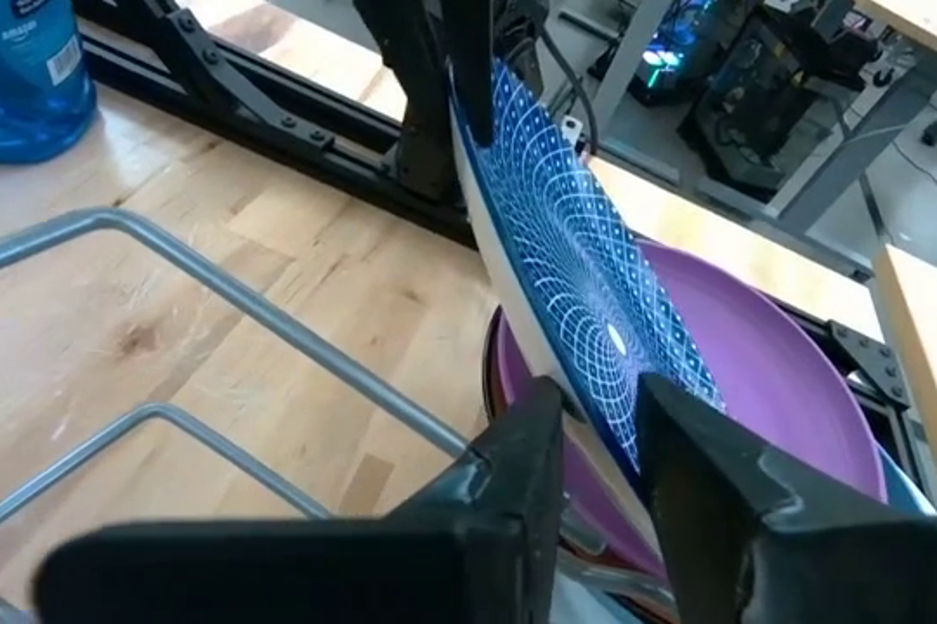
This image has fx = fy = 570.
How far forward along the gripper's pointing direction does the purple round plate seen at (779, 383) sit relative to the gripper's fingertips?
Approx. 184 millimeters.

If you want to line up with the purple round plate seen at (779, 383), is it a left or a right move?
From what I can see, right.

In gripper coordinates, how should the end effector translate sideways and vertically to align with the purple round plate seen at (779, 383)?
The gripper should go 118 millimeters to the right and 91 millimeters down.

